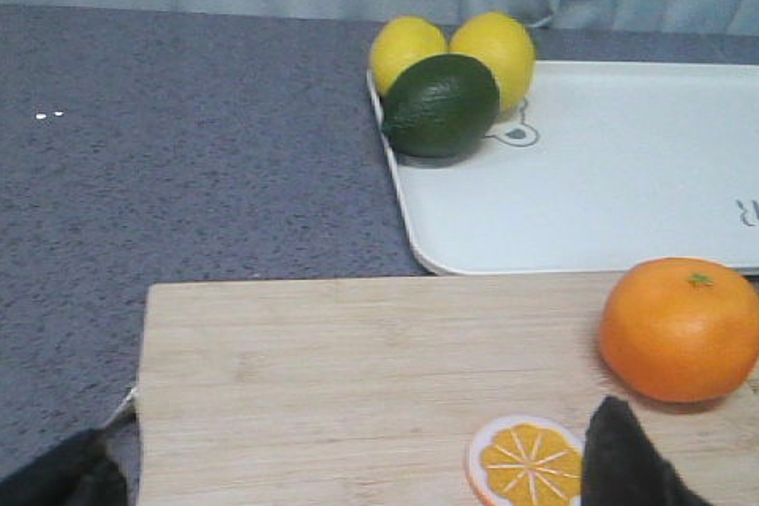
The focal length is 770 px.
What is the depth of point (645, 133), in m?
0.592
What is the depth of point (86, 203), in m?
0.471
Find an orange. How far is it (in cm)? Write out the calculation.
Position in the image: (682, 323)
Edges: (682, 258), (682, 402)
Apparent size = 402 - 258 = 144 px
True size ≈ 7.0 cm
Depth = focal length × true size / apparent size = 770 × 7.0 / 144 = 37.4 cm
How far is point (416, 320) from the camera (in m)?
0.407
